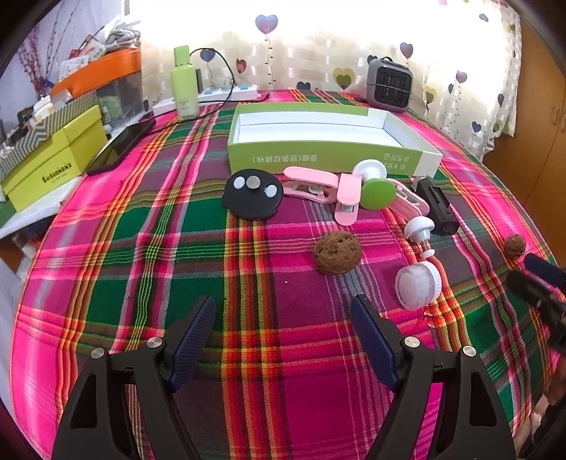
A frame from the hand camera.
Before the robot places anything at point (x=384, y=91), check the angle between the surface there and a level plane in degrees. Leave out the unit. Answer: 84
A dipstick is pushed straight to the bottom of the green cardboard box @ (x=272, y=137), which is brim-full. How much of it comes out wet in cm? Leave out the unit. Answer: 3.5
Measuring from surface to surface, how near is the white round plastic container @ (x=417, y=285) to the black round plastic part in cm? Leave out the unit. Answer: 9.3
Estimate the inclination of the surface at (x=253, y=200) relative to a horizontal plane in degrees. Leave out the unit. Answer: 32
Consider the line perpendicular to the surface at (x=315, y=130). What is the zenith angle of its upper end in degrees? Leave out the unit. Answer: 2
